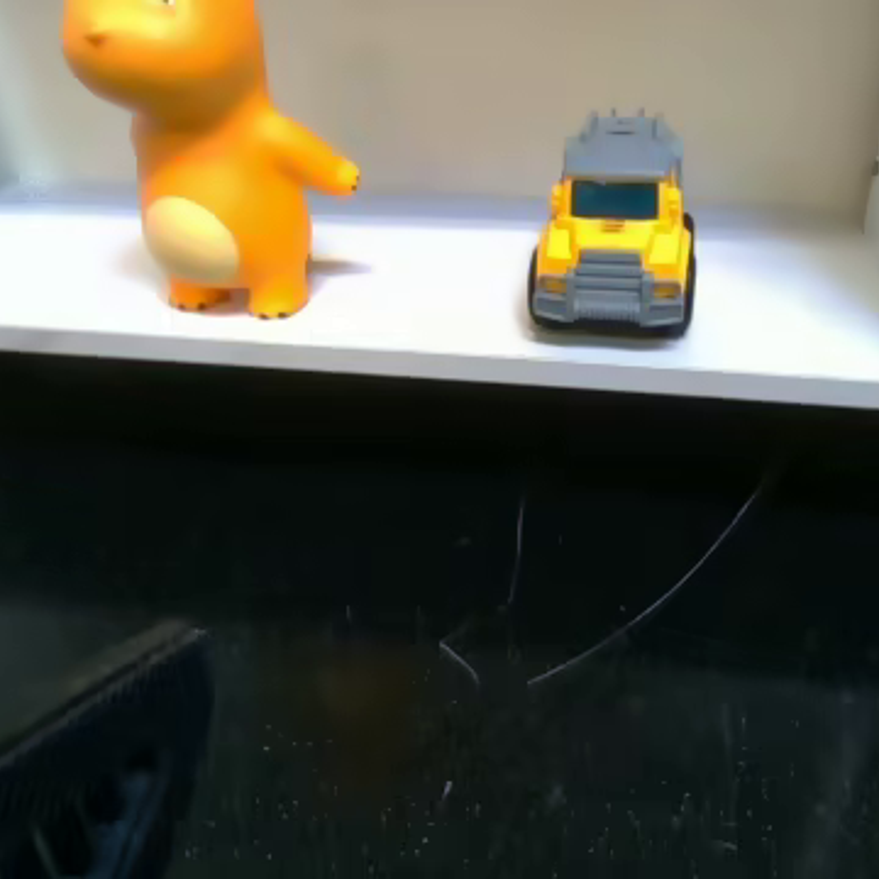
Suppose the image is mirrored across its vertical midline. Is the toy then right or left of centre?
left
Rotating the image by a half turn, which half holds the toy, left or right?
left
